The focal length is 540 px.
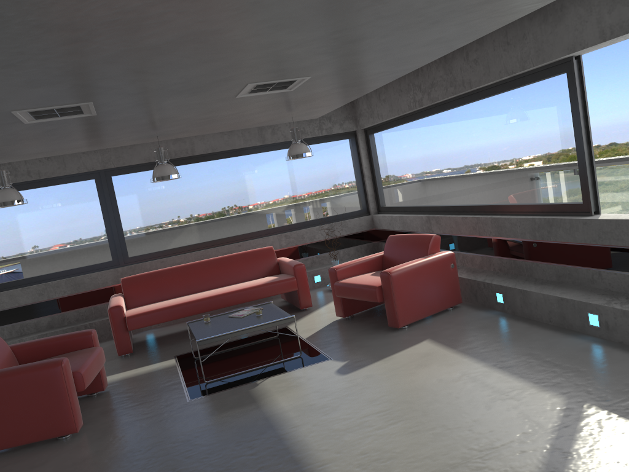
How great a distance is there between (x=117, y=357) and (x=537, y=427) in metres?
5.19

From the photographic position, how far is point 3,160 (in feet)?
21.4

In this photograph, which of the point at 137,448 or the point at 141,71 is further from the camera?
the point at 137,448

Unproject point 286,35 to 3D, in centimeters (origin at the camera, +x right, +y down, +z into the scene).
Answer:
(-17, -120, 325)

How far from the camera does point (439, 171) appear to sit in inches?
299

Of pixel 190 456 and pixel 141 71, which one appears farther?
pixel 190 456

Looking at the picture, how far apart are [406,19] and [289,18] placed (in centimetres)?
86

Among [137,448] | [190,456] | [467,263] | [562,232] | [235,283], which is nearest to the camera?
[190,456]

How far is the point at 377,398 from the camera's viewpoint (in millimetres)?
4271

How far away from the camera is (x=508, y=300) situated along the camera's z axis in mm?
5794

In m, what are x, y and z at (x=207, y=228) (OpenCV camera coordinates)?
(-1.72, -0.12, 8.79)

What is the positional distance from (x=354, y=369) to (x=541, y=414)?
1.82m

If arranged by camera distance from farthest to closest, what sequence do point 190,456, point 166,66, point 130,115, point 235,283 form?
point 235,283, point 130,115, point 190,456, point 166,66

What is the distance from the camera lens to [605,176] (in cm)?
773

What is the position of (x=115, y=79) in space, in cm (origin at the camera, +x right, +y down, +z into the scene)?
(-131, -103, 358)

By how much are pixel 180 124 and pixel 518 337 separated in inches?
166

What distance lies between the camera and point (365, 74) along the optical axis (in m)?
5.09

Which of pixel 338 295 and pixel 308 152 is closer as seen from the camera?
pixel 338 295

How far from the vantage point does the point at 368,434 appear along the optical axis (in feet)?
12.2

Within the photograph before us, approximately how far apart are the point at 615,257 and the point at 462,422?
91.4 inches

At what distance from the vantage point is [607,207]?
7.82 meters

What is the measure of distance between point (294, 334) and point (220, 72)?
3.49 metres

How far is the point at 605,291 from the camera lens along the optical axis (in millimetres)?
4985
